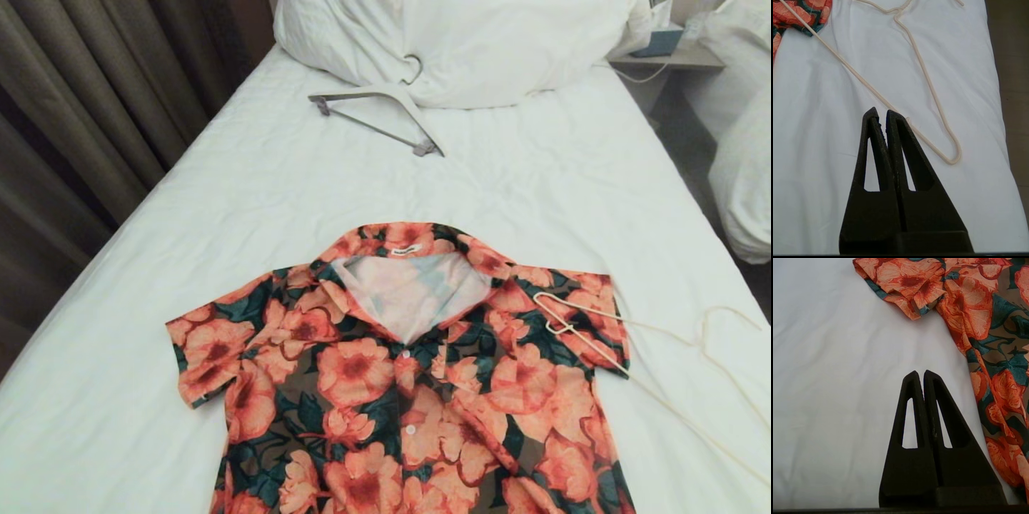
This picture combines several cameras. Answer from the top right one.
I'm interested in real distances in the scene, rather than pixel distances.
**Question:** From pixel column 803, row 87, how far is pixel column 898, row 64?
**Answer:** It's about 12.5 centimeters.

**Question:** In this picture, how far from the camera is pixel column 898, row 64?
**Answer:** The camera is 31.5 centimeters from pixel column 898, row 64.

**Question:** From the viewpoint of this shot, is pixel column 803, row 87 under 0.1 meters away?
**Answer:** No.

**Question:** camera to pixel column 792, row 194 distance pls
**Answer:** Depth: 22.9 centimeters.

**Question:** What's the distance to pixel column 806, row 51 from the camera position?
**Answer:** Roughly 30.9 centimeters from the viewpoint.

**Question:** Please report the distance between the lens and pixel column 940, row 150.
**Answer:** I'd estimate 27.2 centimeters.

